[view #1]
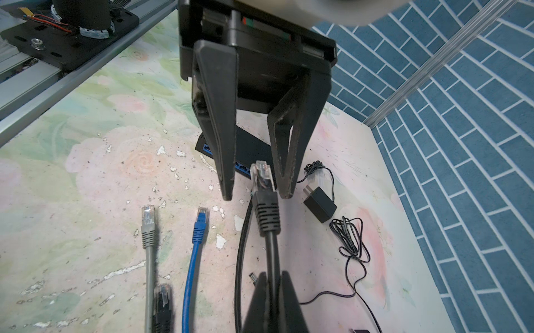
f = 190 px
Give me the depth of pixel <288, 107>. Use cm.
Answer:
13.9 cm
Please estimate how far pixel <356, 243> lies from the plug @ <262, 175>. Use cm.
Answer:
31.9 cm
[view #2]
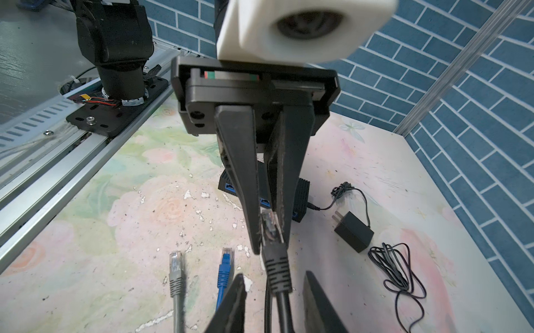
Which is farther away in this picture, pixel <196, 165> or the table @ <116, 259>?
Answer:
pixel <196, 165>
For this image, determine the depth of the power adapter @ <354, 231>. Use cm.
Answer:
29.4 cm
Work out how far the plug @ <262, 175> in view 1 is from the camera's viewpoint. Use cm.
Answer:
11.0 cm
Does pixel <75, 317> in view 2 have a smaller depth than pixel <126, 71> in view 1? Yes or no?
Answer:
yes
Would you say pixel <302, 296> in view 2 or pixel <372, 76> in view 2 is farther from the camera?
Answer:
pixel <372, 76> in view 2
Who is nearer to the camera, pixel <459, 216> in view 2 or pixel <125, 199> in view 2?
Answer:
pixel <125, 199> in view 2
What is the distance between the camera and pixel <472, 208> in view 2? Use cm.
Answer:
45.4 cm
